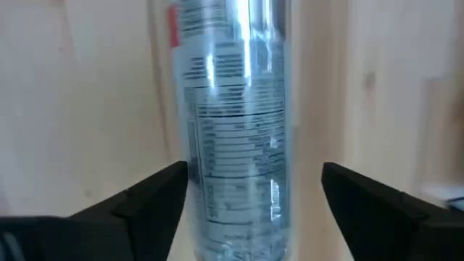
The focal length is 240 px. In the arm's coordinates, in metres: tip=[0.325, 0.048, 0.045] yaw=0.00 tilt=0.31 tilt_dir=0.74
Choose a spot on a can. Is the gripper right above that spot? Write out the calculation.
Can: pixel (231, 130)
Going straight down, the gripper lands at: (257, 171)
Error right in the picture ~ -0.015 m
Error up in the picture ~ 0.022 m
Picture right, in the arm's axes = (cos(yaw), sin(yaw)) = (cos(0.00), sin(0.00)) = (1.000, 0.000)
Picture up, in the arm's axes = (-sin(yaw), cos(yaw)) = (0.000, 1.000)
Move = error right * picture right + error up * picture up = -0.015 * (1.000, 0.000) + 0.022 * (0.000, 1.000) = (-0.015, 0.022) m
Target = tip + move = (0.325, 0.048) + (-0.015, 0.022) = (0.310, 0.070) m
Distance to move = sqrt((-0.015)**2 + 0.022**2) = 0.027 m
Lined up (within 0.02 m)? 0.027 >= 0.02, so no
